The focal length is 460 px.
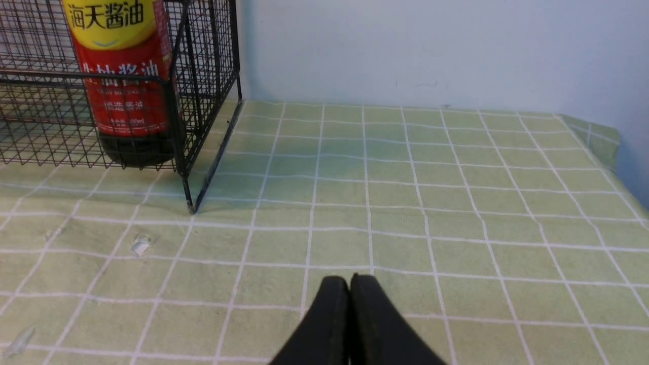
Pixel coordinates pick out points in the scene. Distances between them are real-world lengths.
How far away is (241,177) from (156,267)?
130mm

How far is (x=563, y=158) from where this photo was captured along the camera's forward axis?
500 mm

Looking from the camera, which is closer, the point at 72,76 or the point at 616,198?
the point at 72,76

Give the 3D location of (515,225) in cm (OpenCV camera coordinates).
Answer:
(15.6, 3.0, 39.7)

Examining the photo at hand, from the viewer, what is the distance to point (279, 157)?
18.46 inches

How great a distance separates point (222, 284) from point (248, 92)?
0.316 metres

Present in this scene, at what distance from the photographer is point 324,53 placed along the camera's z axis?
546 millimetres

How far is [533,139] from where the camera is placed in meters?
0.533

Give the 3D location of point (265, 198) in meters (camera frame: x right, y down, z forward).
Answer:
(-0.061, 0.007, 0.410)

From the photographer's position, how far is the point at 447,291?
32.9cm

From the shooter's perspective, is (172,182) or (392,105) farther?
(392,105)

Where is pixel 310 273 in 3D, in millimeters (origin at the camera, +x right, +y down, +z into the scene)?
(-17, 61, 337)

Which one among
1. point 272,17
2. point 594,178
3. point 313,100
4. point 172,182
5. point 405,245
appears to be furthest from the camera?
point 313,100

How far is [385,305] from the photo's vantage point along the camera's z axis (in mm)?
97

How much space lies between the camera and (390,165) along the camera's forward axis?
1.538ft

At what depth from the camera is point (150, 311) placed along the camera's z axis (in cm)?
30.2

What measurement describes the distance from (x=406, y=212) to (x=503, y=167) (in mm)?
139

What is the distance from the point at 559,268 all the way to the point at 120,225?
0.344 metres

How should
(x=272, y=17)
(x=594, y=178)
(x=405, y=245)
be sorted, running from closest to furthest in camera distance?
(x=405, y=245) → (x=594, y=178) → (x=272, y=17)

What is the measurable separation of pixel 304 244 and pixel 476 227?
0.148 m

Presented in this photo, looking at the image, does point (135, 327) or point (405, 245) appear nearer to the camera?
point (135, 327)

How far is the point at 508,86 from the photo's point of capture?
1.875 ft

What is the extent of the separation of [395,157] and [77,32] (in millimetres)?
302
